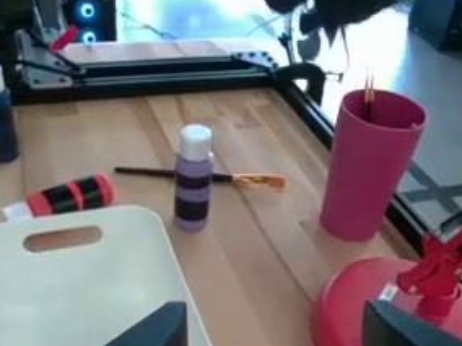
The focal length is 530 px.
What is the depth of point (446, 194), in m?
2.134
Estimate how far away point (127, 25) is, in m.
3.150
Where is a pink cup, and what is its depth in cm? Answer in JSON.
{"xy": [370, 163], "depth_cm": 45.6}
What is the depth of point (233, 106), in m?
0.711
